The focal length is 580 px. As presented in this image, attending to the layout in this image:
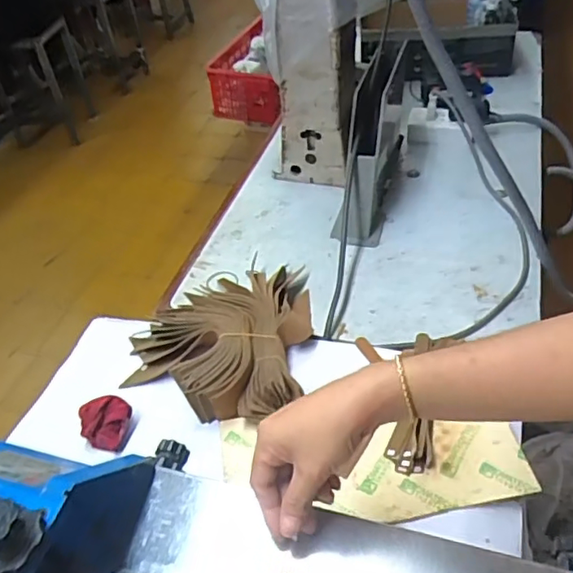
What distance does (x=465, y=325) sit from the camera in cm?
75.4

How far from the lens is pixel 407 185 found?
1011 millimetres

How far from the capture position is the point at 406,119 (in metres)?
1.10

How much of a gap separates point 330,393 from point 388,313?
397 millimetres

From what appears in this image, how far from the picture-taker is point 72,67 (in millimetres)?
2640

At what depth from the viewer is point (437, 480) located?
1.963 ft

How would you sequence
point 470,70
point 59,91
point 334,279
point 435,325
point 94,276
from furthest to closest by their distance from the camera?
point 59,91
point 94,276
point 470,70
point 334,279
point 435,325

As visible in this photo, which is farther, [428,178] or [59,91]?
[59,91]

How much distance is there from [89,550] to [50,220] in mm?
1994

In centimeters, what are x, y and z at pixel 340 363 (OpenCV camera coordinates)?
(7.0, 9.9, 75.0)

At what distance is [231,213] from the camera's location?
3.182 feet

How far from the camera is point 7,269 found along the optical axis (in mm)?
2128

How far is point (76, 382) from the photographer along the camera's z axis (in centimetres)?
75.2

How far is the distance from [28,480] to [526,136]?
1002 millimetres

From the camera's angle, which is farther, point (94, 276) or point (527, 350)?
point (94, 276)

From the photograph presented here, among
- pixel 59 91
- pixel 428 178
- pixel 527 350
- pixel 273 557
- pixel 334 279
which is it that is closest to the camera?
pixel 527 350

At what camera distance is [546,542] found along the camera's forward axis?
117.7cm

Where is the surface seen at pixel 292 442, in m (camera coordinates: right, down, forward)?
(0.004, 0.110, 0.409)

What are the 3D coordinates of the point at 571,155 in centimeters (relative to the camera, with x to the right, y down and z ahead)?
(54.4, -24.9, 109.9)

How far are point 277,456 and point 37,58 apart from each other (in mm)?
2522

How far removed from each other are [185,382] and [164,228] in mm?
1631

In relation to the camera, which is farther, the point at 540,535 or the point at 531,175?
the point at 540,535

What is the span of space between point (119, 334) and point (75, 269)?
1383 millimetres
